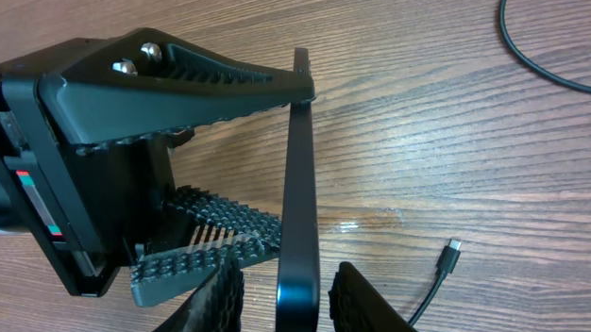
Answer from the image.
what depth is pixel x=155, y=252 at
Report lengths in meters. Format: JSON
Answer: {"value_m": 0.145}
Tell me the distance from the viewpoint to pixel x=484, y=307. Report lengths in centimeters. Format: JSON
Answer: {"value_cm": 24.3}
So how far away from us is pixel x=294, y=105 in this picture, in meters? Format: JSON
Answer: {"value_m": 0.114}
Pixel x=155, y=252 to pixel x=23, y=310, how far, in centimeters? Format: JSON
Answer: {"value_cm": 40.6}
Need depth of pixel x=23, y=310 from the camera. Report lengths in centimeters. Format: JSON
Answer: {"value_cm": 39.3}
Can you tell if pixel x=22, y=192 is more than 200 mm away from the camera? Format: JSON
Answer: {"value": false}
